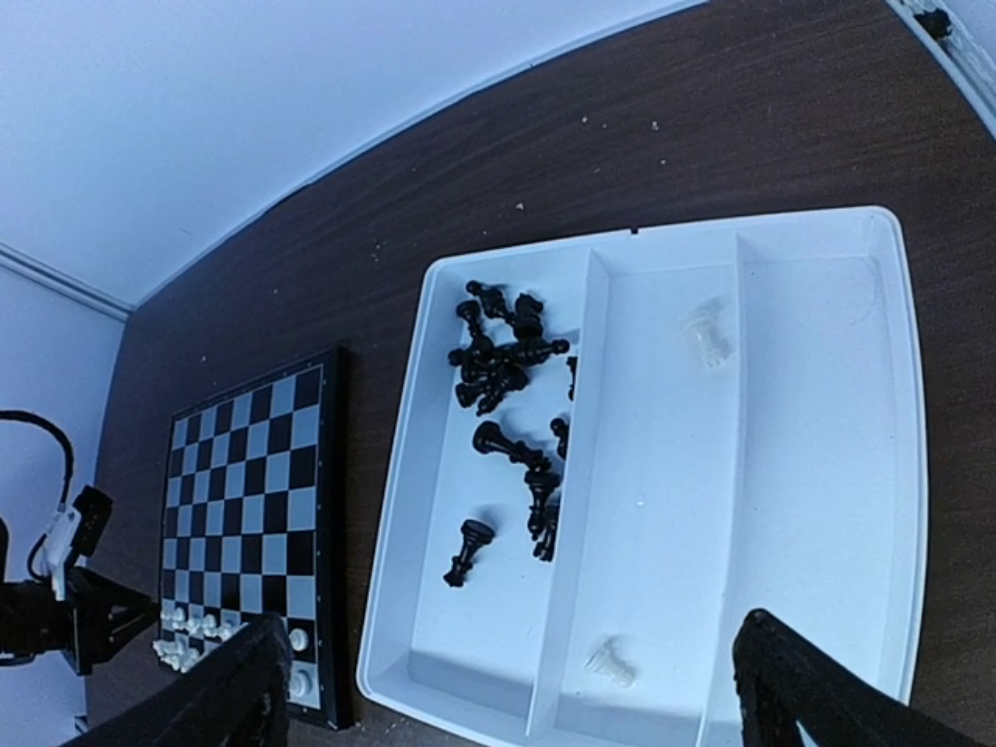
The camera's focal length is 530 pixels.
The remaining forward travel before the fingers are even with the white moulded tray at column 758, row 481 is 12.6 centimetres.
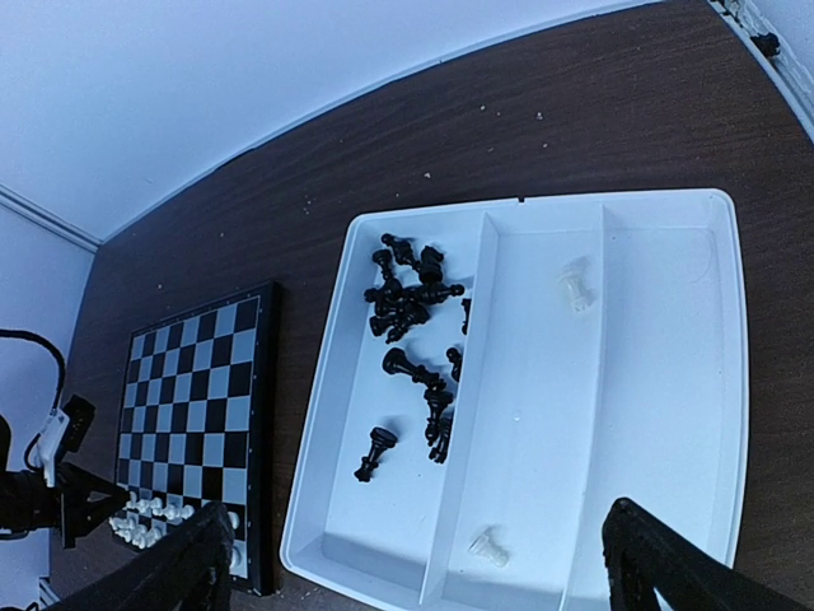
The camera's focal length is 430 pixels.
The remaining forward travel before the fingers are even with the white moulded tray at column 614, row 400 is 12.9 centimetres.
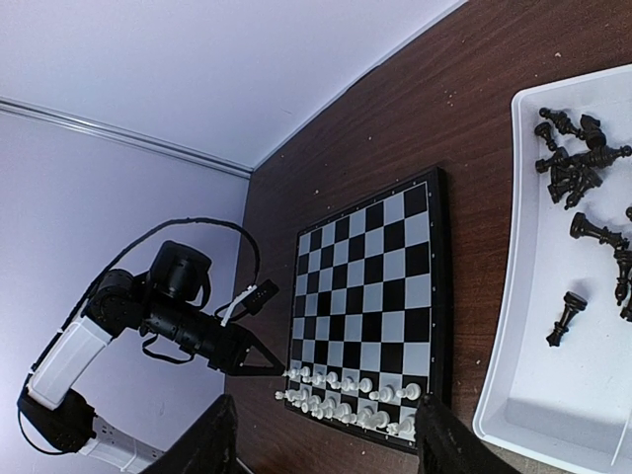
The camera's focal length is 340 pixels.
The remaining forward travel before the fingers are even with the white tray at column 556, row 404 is 5.3 centimetres.
